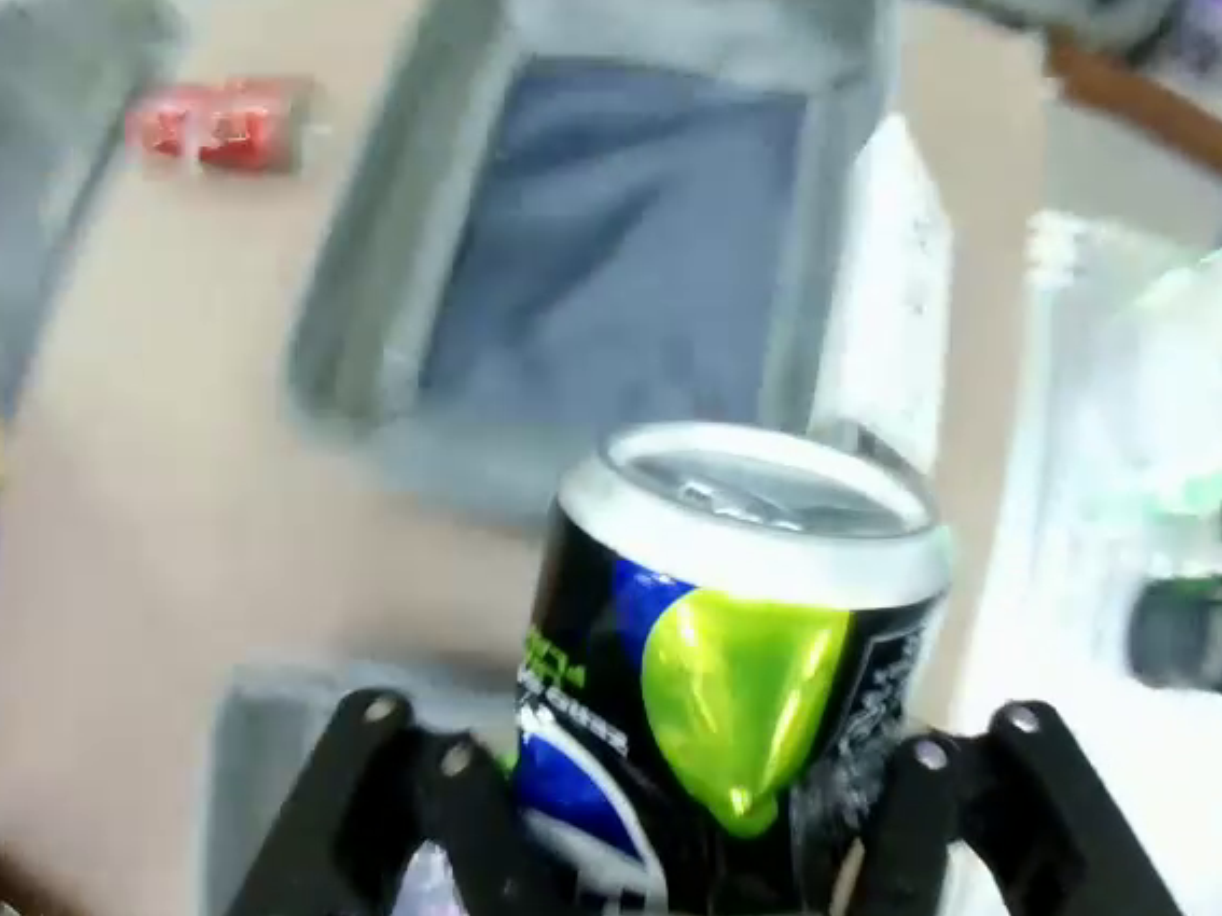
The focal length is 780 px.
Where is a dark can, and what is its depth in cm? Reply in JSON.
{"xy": [725, 654], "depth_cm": 8.7}
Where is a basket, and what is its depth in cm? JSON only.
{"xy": [382, 307], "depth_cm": 35.2}
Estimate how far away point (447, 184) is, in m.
0.382
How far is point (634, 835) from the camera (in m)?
0.092
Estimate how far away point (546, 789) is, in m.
0.100
